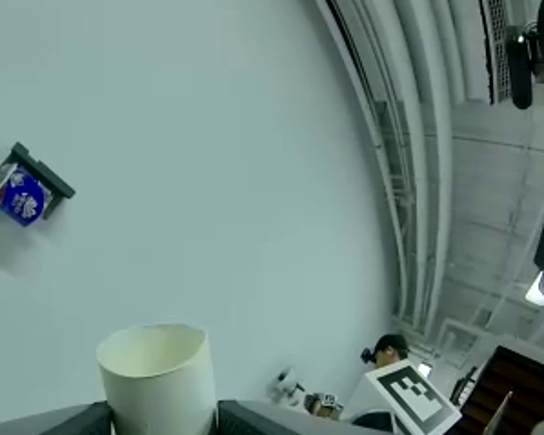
1. How far does the camera sit from the tube near (161,404), in cm? A rough figure will do. Just the number.
7
2. Which of these two is further from the camera: the surface at (222,312), the blue-wrapped roll near (24,192)?
surface at (222,312)
3. How much distance separates the camera from the surface at (393,144), in cm? A rough figure will do. Just the number.
191
4. Camera distance of the surface at (292,248), in cm? A rough figure will do. Just the number.
137
5. Does the surface at (139,242) appear deeper in the image than the surface at (237,290)? Yes or no?
no
6. How far does the surface at (277,237) lie from the point of view of this shot, in cm? A rough figure will do. Just the number.
126
